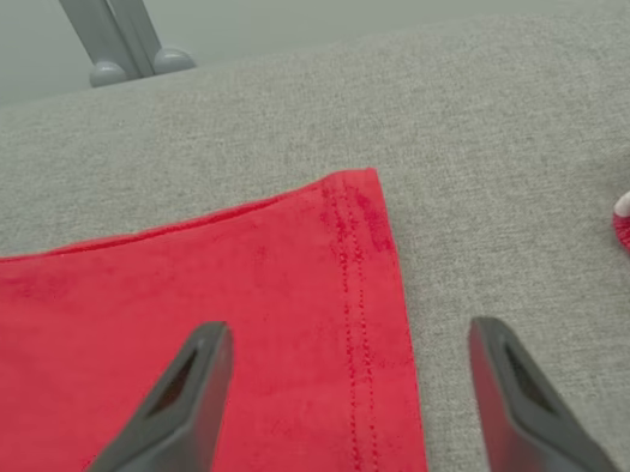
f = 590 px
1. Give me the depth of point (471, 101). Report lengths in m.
0.249
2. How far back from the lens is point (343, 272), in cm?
18.3
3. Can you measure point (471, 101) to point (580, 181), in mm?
64
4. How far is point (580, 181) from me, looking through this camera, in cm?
20.4
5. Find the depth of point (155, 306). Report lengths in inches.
7.5
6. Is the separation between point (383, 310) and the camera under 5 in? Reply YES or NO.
NO
